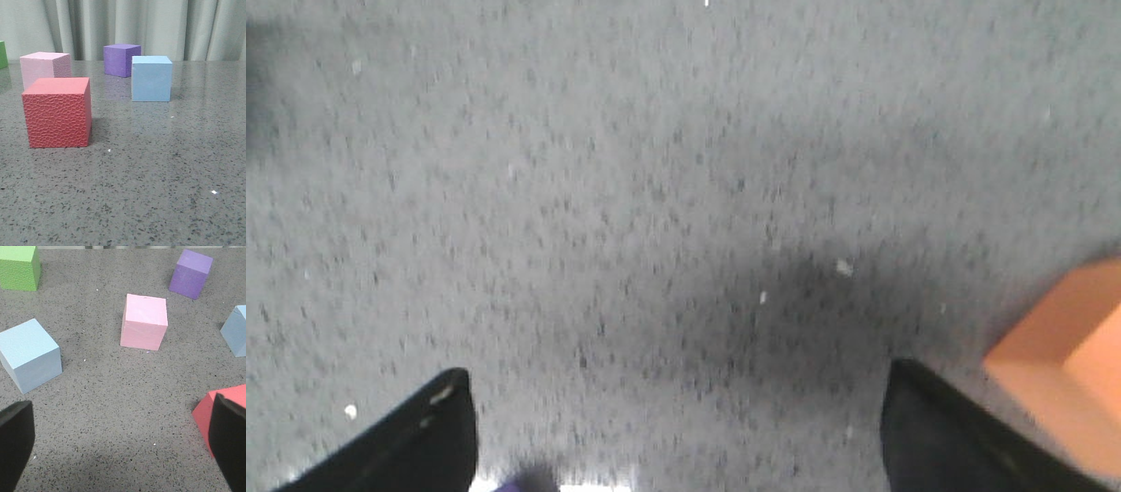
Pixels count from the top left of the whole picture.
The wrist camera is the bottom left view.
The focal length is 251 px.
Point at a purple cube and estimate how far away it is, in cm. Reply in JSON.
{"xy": [191, 273], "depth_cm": 46.4}
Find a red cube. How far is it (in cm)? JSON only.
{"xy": [242, 398], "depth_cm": 30.5}
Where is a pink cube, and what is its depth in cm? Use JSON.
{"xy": [144, 322], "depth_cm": 36.0}
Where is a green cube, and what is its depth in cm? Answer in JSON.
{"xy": [16, 266], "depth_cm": 41.4}
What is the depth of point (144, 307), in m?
0.38
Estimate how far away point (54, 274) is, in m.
0.49
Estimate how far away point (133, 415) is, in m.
0.34
